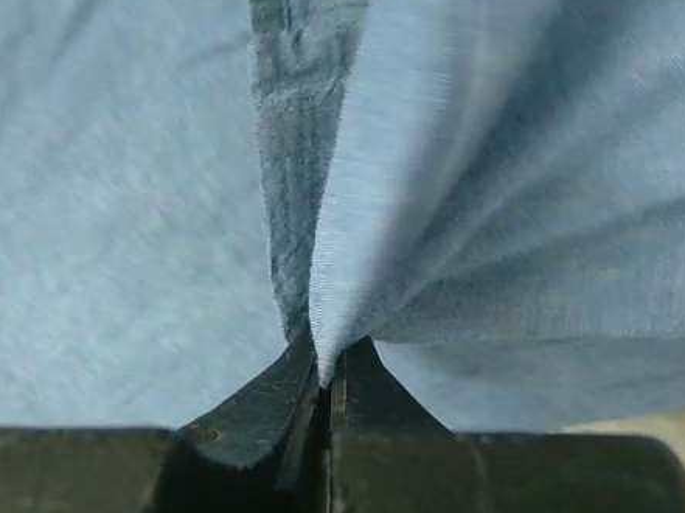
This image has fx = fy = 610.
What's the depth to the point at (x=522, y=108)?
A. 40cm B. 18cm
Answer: B.
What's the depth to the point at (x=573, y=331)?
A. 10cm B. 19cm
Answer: B.
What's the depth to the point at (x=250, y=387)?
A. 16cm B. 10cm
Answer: B.
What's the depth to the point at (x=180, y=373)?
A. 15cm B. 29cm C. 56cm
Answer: B.
